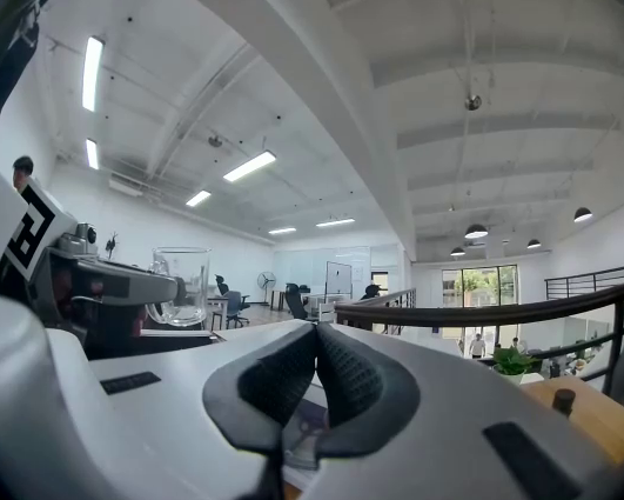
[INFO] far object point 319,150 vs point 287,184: point 287,184
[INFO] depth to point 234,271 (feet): 20.9
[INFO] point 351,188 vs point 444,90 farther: point 351,188
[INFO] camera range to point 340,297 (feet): 18.7
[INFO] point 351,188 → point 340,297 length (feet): 11.2
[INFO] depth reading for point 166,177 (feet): 14.0
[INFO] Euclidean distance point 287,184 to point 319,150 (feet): 4.7
